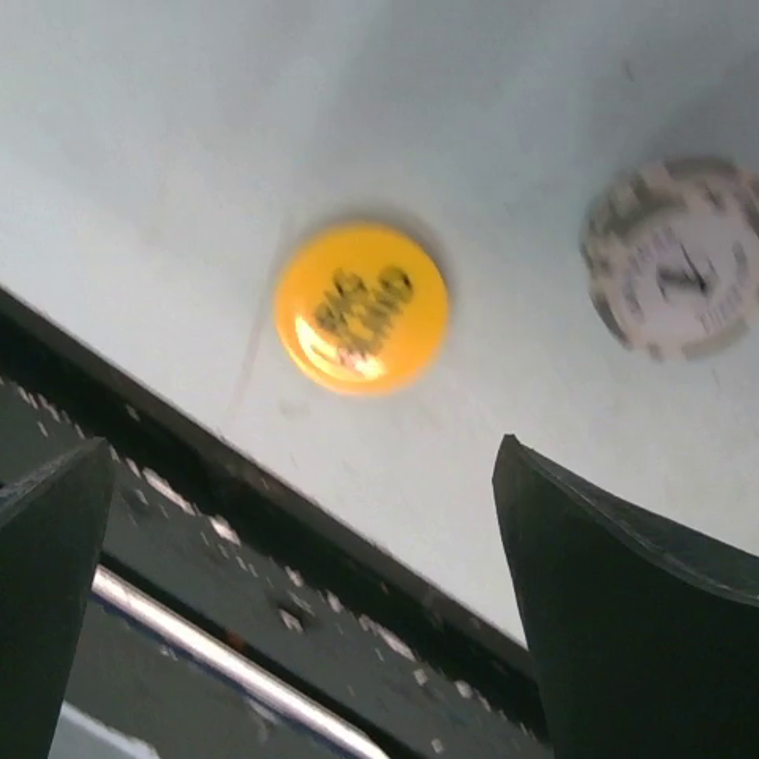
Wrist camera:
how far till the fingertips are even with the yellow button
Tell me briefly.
About 5.9 cm along the axis.
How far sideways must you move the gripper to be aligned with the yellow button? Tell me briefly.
Around 1.7 cm right.
